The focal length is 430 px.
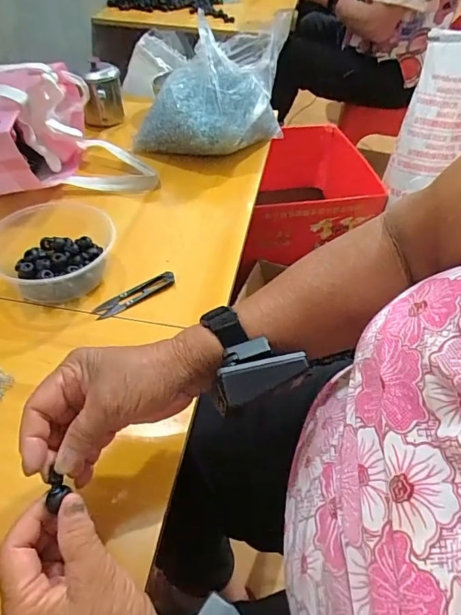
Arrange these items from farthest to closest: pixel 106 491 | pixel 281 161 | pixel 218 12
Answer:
pixel 218 12 > pixel 281 161 > pixel 106 491

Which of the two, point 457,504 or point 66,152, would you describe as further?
point 66,152

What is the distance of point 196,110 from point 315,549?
0.615m

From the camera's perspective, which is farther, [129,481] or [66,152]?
[66,152]

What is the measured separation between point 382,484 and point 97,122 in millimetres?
772

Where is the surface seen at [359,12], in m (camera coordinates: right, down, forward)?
(0.355, -0.810, 1.173)

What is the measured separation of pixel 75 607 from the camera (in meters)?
0.245

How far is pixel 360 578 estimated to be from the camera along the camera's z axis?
0.738 feet

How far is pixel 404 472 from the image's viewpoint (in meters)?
0.199

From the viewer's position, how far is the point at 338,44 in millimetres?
1329

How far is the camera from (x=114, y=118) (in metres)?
0.790

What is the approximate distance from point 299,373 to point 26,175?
1.516 feet

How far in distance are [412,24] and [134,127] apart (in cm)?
92.9

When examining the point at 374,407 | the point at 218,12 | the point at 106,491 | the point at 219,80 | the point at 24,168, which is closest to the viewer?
the point at 374,407

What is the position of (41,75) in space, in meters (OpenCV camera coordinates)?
(-0.264, -0.325, 0.597)

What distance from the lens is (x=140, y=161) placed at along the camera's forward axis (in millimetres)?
678

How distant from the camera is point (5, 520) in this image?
338mm

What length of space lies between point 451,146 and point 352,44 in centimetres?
68.6

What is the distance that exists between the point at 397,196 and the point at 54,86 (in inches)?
27.60

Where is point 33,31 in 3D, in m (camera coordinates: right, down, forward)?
(-0.494, -0.694, 1.072)

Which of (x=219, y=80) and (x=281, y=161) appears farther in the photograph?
(x=281, y=161)

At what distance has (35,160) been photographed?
0.652m

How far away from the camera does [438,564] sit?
0.580ft
